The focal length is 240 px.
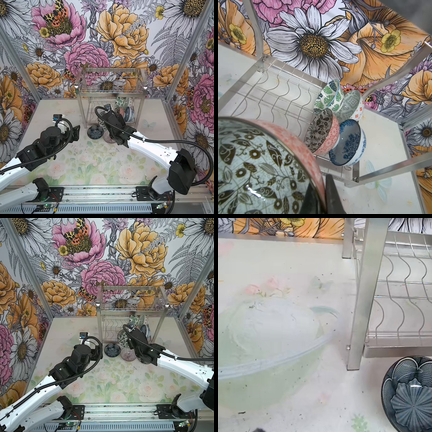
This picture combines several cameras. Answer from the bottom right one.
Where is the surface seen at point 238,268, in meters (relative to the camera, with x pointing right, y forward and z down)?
(-0.164, 0.533, -0.108)

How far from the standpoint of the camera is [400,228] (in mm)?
586

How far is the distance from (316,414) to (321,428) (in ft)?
0.068

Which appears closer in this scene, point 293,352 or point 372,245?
point 372,245

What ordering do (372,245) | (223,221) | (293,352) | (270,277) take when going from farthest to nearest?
1. (223,221)
2. (270,277)
3. (293,352)
4. (372,245)

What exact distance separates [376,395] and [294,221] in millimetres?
427

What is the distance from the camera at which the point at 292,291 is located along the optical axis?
1.636 ft

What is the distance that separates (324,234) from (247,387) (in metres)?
0.385

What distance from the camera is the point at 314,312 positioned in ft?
1.541

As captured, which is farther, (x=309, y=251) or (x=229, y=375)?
(x=309, y=251)

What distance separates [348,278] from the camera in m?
0.517

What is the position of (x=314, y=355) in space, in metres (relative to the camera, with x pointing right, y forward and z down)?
(-0.013, 0.419, 0.047)

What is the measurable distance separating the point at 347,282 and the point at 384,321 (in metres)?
0.119

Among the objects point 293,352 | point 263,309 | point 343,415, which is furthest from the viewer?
point 263,309

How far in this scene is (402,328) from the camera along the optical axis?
0.444 meters

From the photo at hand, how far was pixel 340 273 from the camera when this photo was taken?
0.528 m

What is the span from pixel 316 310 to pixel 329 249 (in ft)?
0.574

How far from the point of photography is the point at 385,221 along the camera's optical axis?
199mm

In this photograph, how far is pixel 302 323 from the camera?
0.457 m

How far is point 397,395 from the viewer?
356mm

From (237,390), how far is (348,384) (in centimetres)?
15.9

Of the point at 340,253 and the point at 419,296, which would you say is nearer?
the point at 419,296

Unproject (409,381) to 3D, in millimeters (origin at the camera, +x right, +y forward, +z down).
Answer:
(134, 362, 83)
